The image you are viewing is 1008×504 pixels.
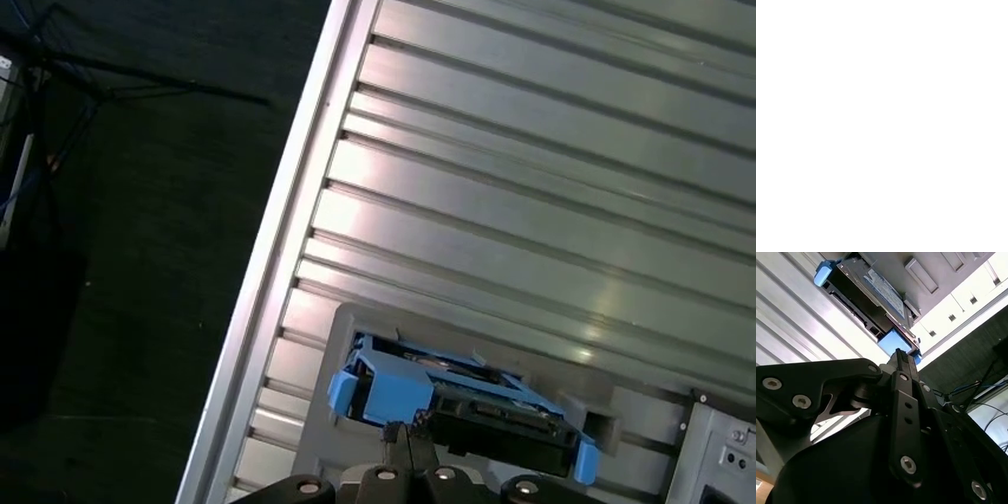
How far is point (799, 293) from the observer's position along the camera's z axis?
0.321 meters

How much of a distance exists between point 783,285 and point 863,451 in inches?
12.93

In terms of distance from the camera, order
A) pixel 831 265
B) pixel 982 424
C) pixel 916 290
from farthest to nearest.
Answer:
pixel 982 424, pixel 916 290, pixel 831 265

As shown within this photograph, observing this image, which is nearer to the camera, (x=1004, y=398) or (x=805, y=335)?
(x=805, y=335)

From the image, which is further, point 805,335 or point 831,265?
point 805,335

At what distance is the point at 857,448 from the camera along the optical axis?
6.9 centimetres

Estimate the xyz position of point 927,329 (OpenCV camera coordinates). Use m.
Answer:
(0.075, -0.080, 0.342)

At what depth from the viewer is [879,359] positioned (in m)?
0.379

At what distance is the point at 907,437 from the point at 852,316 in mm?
293

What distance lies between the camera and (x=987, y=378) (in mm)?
1272

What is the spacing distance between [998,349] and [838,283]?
1209 mm

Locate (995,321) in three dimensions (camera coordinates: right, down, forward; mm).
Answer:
(617, -304, 1104)

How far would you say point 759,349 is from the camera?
0.375 meters

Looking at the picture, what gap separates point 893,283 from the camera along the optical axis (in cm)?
29.5

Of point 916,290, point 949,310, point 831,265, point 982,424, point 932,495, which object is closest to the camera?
point 932,495

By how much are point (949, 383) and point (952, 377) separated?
46 mm

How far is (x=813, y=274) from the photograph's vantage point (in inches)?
12.02

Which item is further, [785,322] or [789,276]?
[785,322]

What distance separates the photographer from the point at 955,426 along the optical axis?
91mm

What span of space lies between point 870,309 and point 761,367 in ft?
0.386

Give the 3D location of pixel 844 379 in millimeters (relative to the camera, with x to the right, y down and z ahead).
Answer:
(-18, 1, 98)

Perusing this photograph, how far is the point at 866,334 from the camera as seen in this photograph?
1.154ft

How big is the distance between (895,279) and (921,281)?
0.119 ft
